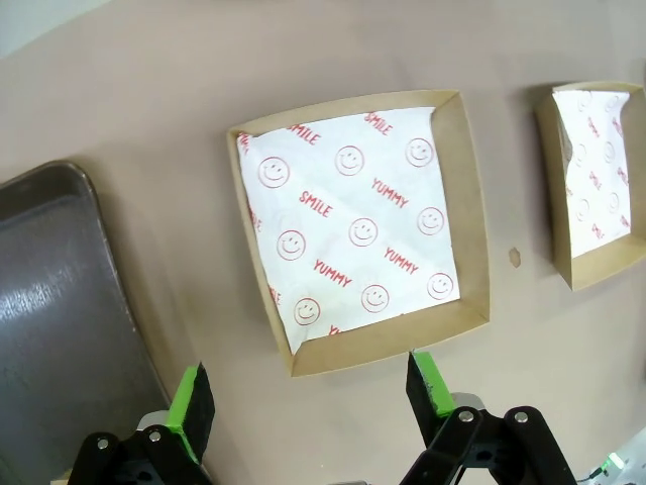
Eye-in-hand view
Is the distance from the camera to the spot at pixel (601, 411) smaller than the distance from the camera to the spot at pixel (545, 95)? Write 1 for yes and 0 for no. 0
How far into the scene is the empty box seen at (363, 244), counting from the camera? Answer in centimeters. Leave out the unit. 22.4
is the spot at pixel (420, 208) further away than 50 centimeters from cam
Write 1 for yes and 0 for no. 0
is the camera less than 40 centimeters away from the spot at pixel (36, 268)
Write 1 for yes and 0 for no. 1
